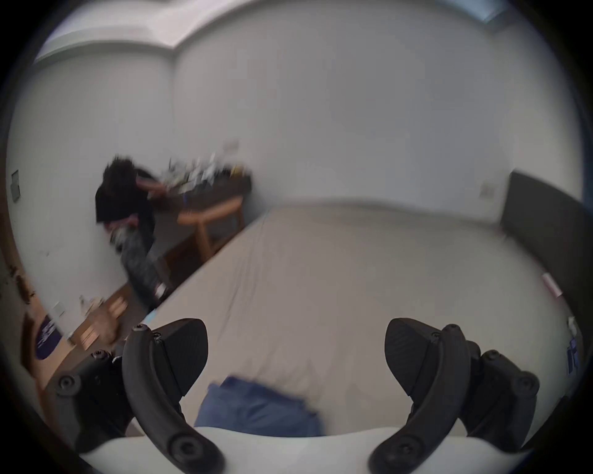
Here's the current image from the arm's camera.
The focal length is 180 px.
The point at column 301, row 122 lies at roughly 108.6 centimetres from the camera.
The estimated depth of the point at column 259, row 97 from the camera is 105.8 centimetres.
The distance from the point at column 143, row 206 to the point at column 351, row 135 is 156.5 centimetres.
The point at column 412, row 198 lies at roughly 108.3 centimetres from the camera.
